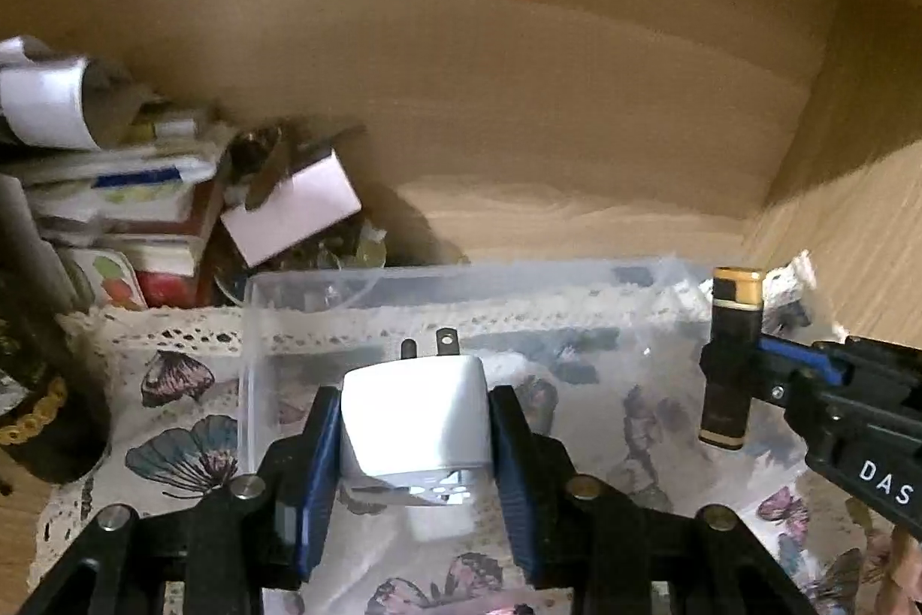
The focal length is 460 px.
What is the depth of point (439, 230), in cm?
35.6
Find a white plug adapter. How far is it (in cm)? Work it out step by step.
Pixel: (414, 422)
Edge pixels: (341, 432), (490, 427)
Apparent size = sqrt((490 - 341)**2 + (432 - 427)**2) = 149 px
Real size ~ 3.5 cm
Depth = focal length * real size / apparent size = 460 * 3.5 / 149 = 10.8 cm
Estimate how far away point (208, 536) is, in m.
0.063
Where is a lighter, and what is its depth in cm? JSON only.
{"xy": [730, 355], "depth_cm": 14.9}
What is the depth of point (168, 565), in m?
0.063
